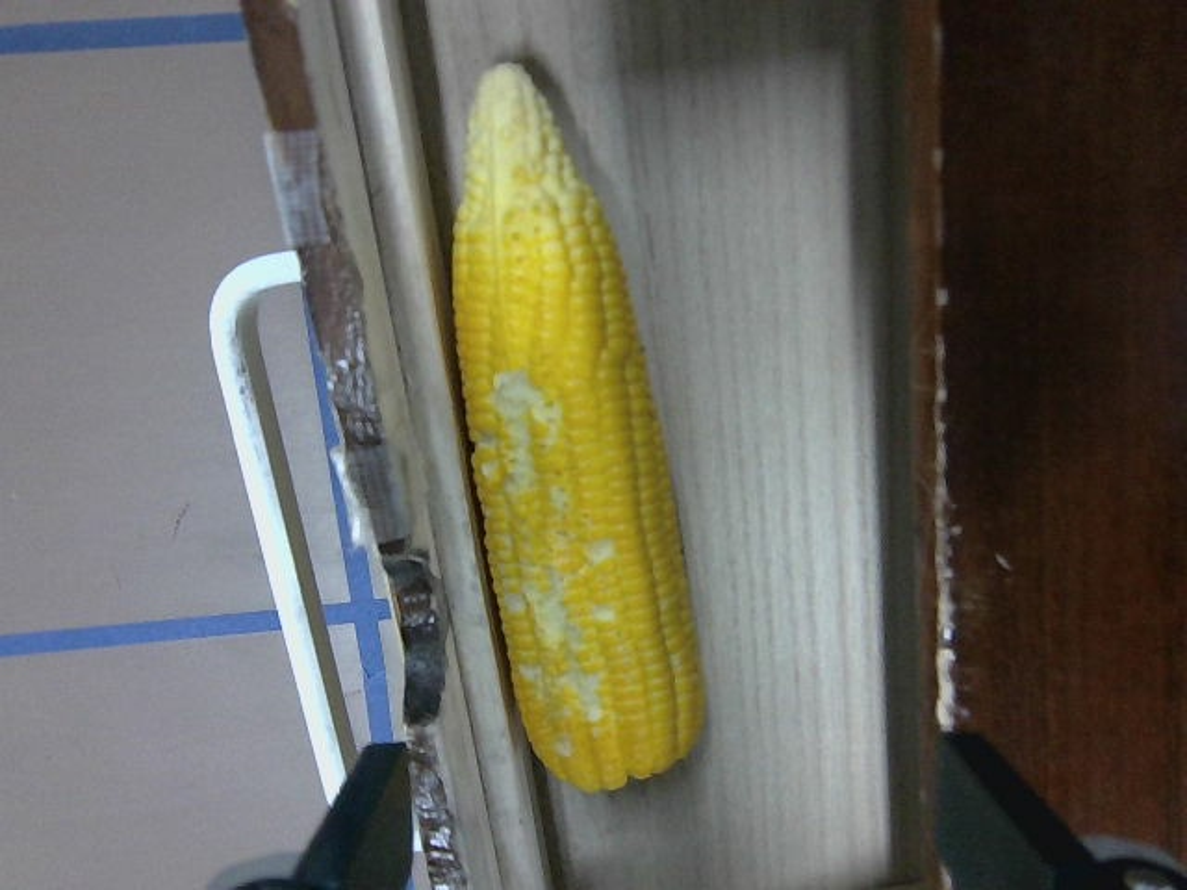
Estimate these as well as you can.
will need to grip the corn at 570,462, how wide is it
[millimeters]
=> 45
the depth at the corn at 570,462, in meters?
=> 0.202
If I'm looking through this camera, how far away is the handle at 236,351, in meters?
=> 0.204
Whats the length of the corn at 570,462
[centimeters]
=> 18.0
